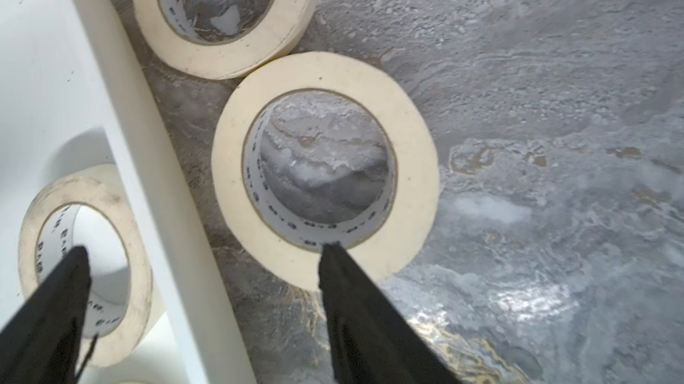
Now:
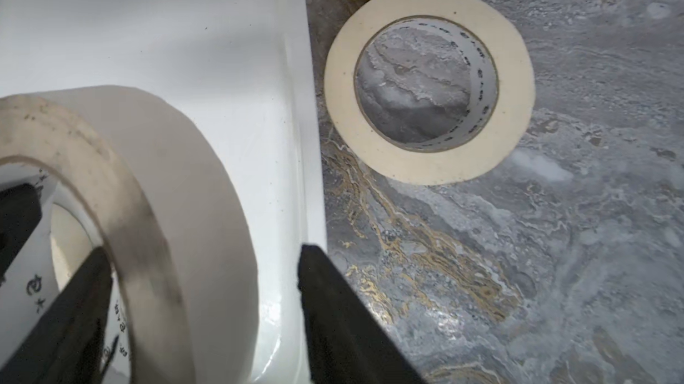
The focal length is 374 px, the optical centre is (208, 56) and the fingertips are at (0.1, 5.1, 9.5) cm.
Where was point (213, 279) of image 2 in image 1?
out of view
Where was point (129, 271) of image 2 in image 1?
out of view
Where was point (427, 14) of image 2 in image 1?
[292, 89]
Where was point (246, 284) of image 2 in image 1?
out of view
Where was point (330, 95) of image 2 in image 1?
[226, 210]
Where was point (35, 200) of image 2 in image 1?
out of view
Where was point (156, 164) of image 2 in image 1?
out of view
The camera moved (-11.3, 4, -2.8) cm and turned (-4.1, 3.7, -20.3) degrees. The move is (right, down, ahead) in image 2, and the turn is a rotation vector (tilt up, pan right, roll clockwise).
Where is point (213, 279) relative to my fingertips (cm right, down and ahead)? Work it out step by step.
In image 1: out of view, so can't triangulate
Estimated depth ≈ 8.8 cm
Right of the camera ≈ 0.1 cm
Down from the camera ≈ 4.9 cm
Offset = (right, down, depth) - fingertips = (0.1, 4.9, 8.8) - (0.1, 5.1, 9.5) = (0.0, -0.2, -0.7) cm
Between the fingers? yes
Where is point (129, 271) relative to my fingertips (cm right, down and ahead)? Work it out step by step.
In image 1: out of view, so can't triangulate
Estimated depth ≈ 8.4 cm
Right of the camera ≈ -1.8 cm
Down from the camera ≈ 4.5 cm
Offset = (right, down, depth) - fingertips = (-1.8, 4.5, 8.4) - (0.1, 5.1, 9.5) = (-1.9, -0.6, -1.1) cm
Between the fingers? maybe
